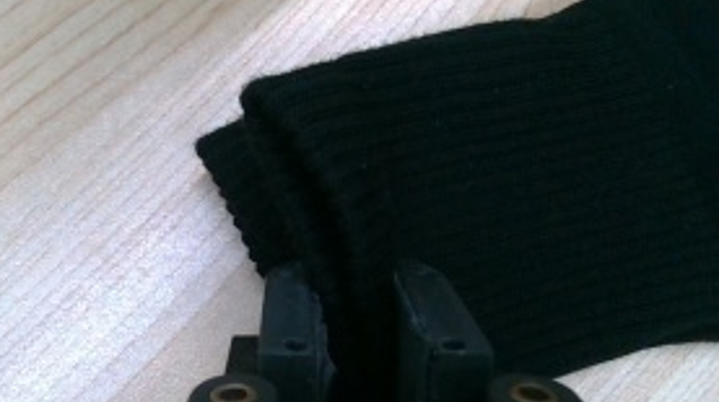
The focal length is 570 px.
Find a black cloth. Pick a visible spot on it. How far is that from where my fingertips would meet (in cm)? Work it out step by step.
Where the fingertips would meet: pixel (341, 312), depth: about 11.4 cm
Black cloth: pixel (585, 154), depth: about 10.6 cm
Forward = object depth - fingertip depth = 10.6 - 11.4 = -0.8 cm
Right of the fingertips: about 4.6 cm
Down from the fingertips: about -3.0 cm
Total distance = sqrt(forward^2 + right^2 + down^2) = sqrt((-0.8)^2 + 4.6^2 + (-3.0)^2) = 5.5 cm
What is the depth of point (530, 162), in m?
0.104
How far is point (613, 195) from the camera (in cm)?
10.5
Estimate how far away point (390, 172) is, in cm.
9.9
